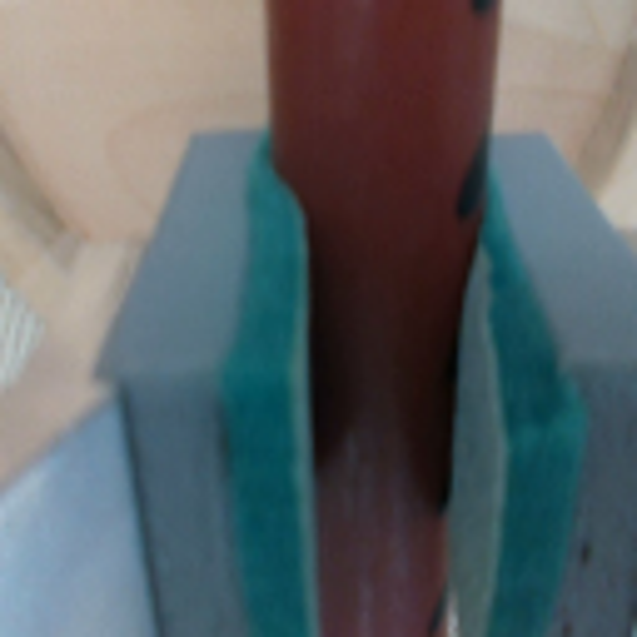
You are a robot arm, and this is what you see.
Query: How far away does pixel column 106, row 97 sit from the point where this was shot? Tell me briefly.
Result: The depth of pixel column 106, row 97 is 8.9 centimeters.
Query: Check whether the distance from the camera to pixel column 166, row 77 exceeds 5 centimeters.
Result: Yes
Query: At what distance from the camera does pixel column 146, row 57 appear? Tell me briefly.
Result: The scene depth at pixel column 146, row 57 is 8.7 centimeters.
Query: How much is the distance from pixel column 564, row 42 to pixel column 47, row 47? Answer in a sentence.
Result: The estimated distance from pixel column 47, row 47 to pixel column 564, row 42 is 7.4 centimeters.
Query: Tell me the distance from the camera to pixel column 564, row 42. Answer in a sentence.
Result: From the viewpoint of this photo, pixel column 564, row 42 is 8.8 centimeters away.
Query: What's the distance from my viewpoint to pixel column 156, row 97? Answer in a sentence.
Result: From the lens, pixel column 156, row 97 is about 8.9 centimeters away.
